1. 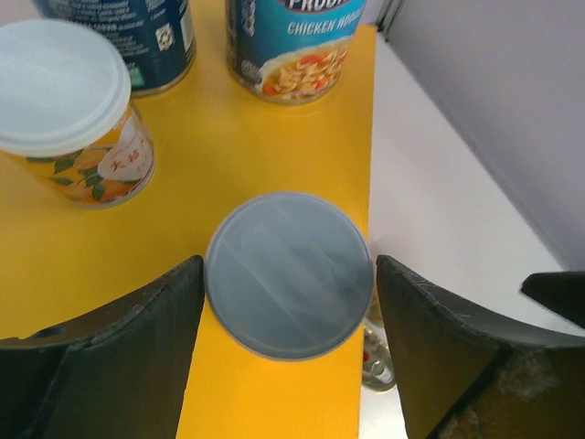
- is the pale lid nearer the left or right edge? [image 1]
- Left.
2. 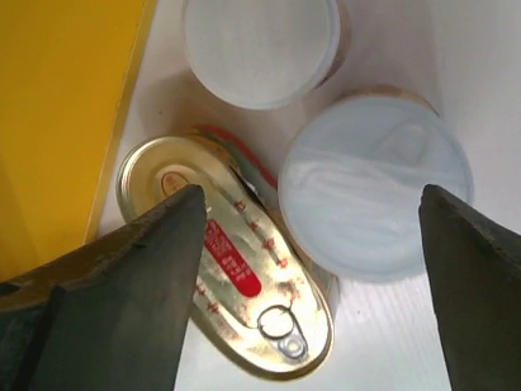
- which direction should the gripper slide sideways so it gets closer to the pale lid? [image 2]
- Right.
